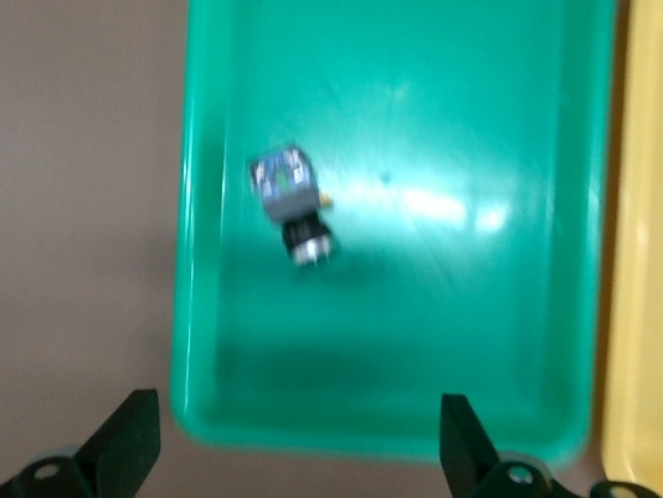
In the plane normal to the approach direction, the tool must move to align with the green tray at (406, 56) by 5.8 cm to the right and 15.4 cm up.
